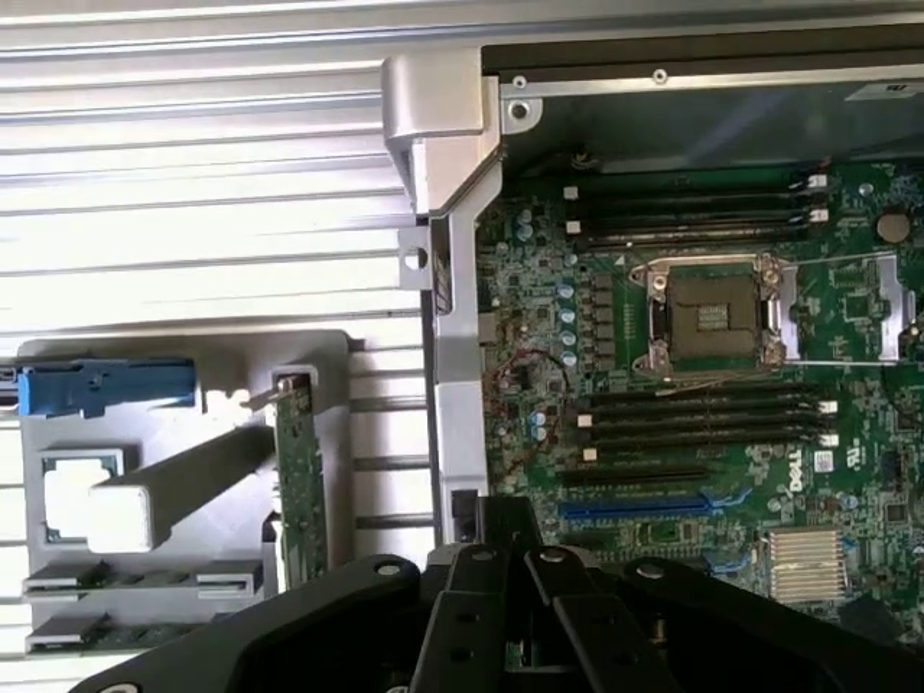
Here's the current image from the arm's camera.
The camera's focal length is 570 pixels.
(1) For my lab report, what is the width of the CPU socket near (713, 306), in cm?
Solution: 8 cm.
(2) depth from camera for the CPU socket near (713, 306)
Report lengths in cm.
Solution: 35 cm.
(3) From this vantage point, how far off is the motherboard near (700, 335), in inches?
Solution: 14 in.
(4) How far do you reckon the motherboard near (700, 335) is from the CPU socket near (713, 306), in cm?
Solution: 2 cm.
